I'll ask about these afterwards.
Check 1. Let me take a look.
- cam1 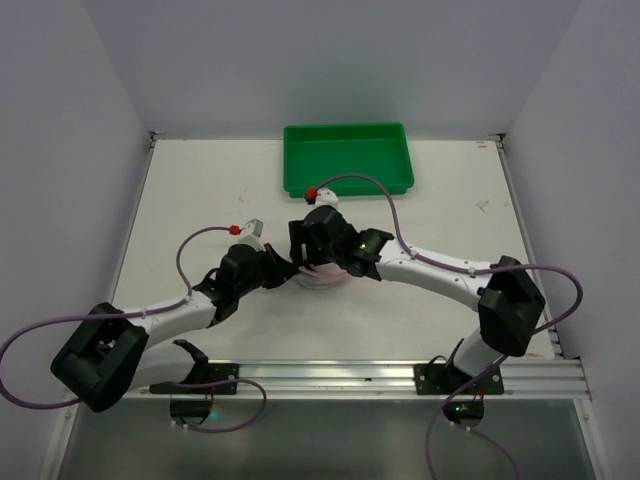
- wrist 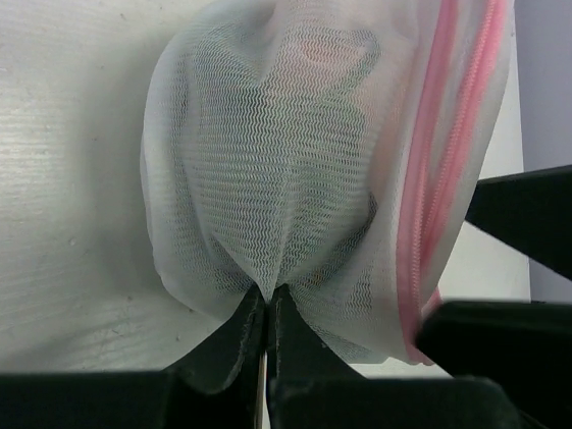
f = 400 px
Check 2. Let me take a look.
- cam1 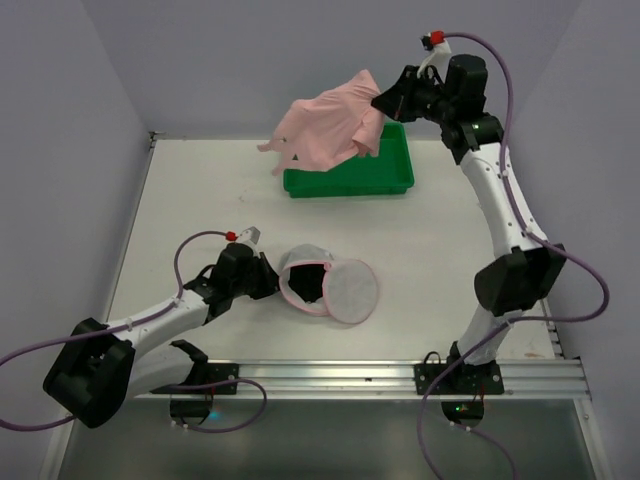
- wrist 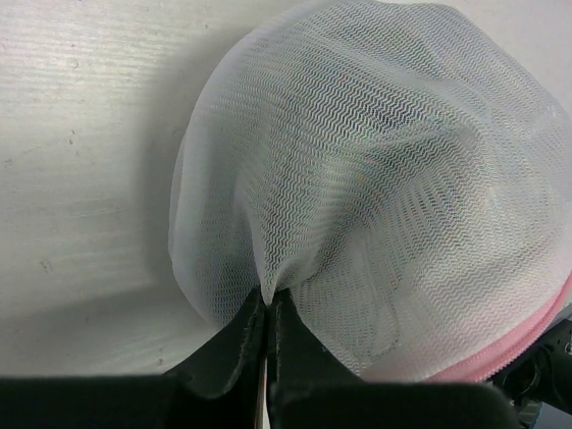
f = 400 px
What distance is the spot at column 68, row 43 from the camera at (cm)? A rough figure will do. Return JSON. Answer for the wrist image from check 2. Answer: {"result_cm": 13}
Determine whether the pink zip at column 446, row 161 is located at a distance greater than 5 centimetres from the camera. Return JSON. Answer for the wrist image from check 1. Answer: {"result": true}
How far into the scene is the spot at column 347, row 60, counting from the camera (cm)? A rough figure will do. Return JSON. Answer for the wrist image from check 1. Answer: {"result_cm": 12}
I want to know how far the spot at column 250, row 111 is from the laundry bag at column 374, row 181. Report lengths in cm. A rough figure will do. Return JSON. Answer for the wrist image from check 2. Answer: {"result_cm": 4}
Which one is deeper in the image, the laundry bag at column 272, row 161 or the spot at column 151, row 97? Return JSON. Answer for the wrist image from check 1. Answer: {"result": "spot at column 151, row 97"}
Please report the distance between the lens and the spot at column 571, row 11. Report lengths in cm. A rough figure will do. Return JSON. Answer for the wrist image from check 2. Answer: {"result_cm": 36}
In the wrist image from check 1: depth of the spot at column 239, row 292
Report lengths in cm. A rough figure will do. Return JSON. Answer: {"result_cm": 15}
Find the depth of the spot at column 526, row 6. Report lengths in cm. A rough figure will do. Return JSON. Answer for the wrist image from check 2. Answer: {"result_cm": 31}
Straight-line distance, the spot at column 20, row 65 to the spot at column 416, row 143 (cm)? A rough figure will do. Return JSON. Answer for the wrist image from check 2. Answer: {"result_cm": 12}
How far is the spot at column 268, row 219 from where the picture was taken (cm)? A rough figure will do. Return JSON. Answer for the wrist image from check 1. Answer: {"result_cm": 13}
